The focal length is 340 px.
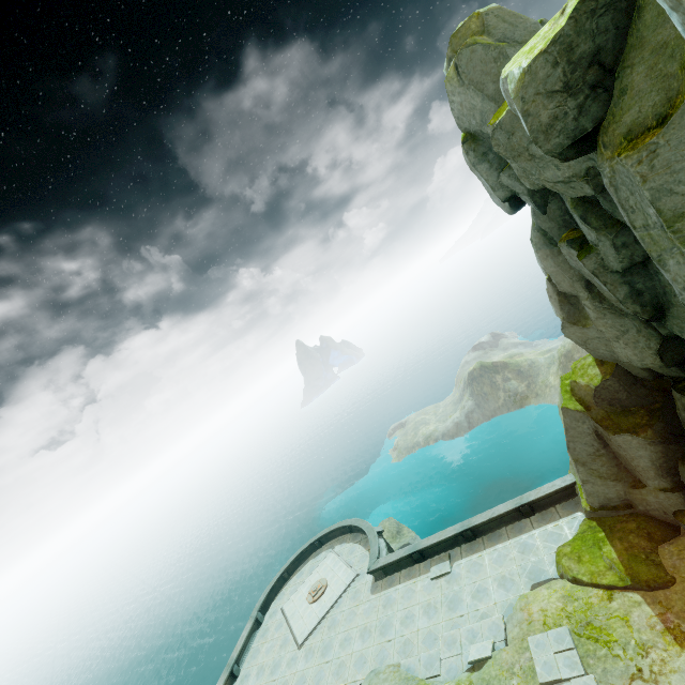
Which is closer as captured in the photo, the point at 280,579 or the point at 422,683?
the point at 422,683

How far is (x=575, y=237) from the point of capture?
36.1ft

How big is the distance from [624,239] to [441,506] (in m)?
46.5

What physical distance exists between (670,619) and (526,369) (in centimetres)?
4408

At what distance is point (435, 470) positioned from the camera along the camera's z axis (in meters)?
54.7

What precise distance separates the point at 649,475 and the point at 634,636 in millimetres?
5749

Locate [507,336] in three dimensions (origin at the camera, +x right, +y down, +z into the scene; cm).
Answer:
(3425, -122, 7094)

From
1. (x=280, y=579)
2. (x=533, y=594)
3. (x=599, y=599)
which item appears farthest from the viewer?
(x=280, y=579)

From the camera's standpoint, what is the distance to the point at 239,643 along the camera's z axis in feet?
83.6

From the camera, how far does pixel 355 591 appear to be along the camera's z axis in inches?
923

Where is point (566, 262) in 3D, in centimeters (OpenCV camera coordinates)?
(813, -289, 1242)

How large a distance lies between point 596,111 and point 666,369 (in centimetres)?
1221

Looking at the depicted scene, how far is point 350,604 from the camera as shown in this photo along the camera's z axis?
895 inches

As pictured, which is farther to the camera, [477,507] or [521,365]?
[521,365]

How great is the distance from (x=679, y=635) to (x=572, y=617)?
10.7 ft

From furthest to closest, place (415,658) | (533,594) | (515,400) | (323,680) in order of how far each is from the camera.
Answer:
(515,400), (323,680), (415,658), (533,594)

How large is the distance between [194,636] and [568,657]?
320 ft

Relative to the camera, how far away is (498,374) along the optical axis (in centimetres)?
5425

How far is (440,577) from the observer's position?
780 inches

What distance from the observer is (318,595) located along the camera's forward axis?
25.3 metres

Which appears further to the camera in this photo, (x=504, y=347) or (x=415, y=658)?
(x=504, y=347)

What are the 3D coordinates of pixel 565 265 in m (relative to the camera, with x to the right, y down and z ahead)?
(8.16, -2.80, 12.53)

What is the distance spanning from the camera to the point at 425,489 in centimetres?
5159
